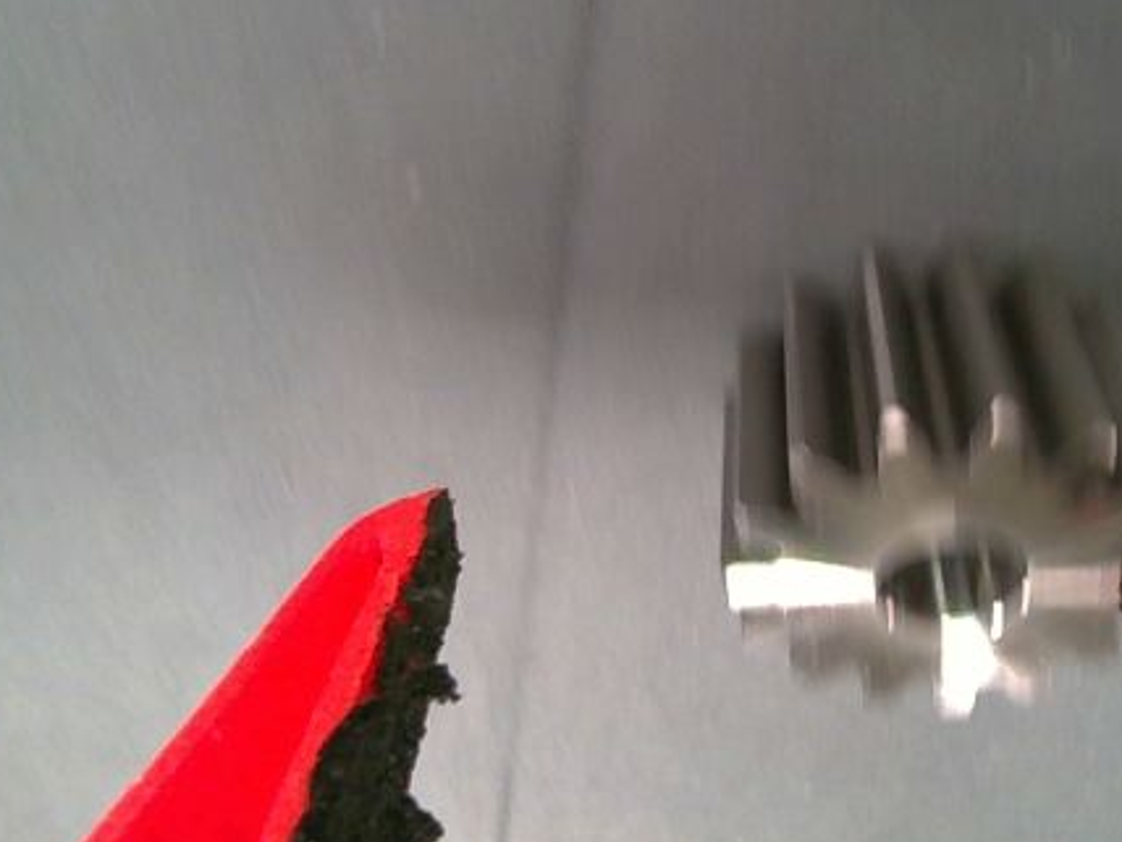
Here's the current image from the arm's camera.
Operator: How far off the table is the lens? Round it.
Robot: About 0.10 m.
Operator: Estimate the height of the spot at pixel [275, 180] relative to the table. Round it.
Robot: About 0.00 m.
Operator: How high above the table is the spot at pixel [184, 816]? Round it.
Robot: About 0.07 m.
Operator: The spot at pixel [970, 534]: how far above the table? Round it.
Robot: About 0.03 m.
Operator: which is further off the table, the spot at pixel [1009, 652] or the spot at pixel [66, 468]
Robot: The spot at pixel [1009, 652].
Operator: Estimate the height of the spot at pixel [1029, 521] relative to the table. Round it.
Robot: About 0.03 m.
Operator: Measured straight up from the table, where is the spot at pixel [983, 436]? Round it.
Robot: About 0.03 m.
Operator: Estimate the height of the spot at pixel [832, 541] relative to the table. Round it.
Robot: About 0.03 m.
